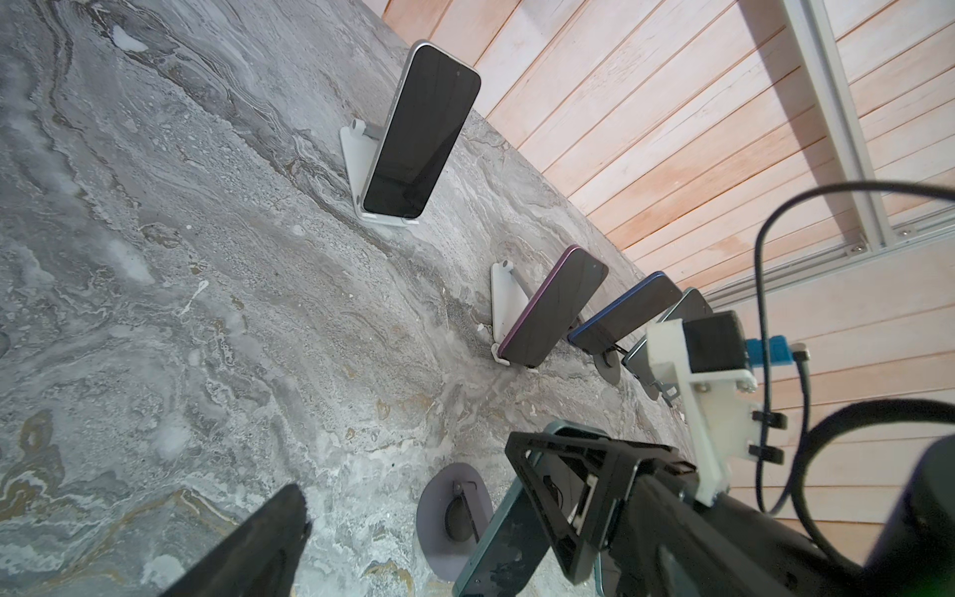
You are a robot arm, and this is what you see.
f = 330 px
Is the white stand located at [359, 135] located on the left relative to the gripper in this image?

yes

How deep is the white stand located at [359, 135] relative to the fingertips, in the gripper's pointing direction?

approx. 352 mm

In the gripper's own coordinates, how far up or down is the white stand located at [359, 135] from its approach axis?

82 mm up

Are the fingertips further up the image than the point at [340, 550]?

yes

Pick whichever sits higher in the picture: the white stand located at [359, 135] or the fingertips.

the white stand located at [359, 135]

